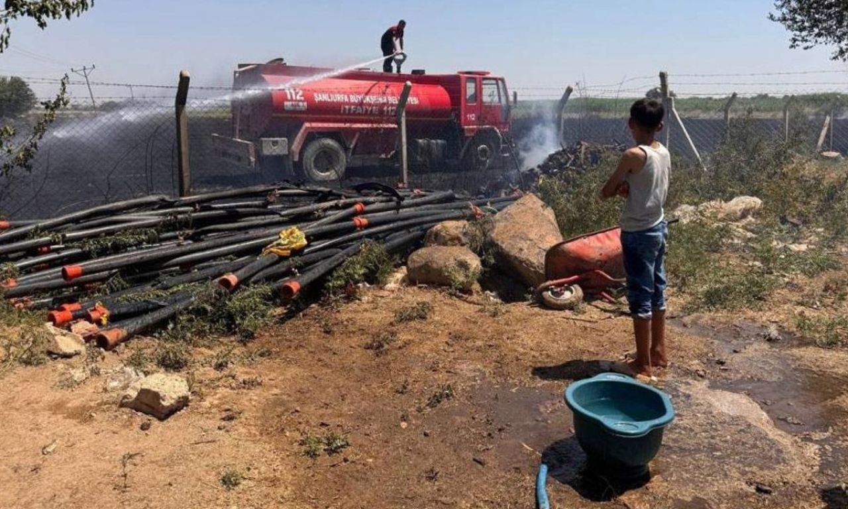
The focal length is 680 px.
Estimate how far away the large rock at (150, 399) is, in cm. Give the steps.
Endpoints: (120, 399), (190, 399)
Actual size ≈ 39.2 cm
Apparent size = 190 - 120 = 70 px
Distance from the camera = focal length · actual size / apparent size = 680 · 39.2 / 70 = 380.8 cm
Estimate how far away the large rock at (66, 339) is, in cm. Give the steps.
Endpoints: (44, 327), (85, 344)
Actual size ≈ 29.9 cm
Apparent size = √((85 - 44)² + (344 - 327)²) = 44 px
Distance from the camera = focal length · actual size / apparent size = 680 · 29.9 / 44 = 462.1 cm
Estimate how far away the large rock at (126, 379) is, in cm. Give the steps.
Endpoints: (105, 390), (138, 369)
Actual size ≈ 24.1 cm
Apparent size = √((138 - 105)² + (390 - 369)²) = 39 px
Distance from the camera = focal length · actual size / apparent size = 680 · 24.1 / 39 = 420.2 cm
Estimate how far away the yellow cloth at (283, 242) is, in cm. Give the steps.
Endpoints: (262, 254), (305, 233)
Actual size ≈ 43.5 cm
Apparent size = √((305 - 262)² + (254 - 233)²) = 48 px
Distance from the camera = focal length · actual size / apparent size = 680 · 43.5 / 48 = 616.2 cm
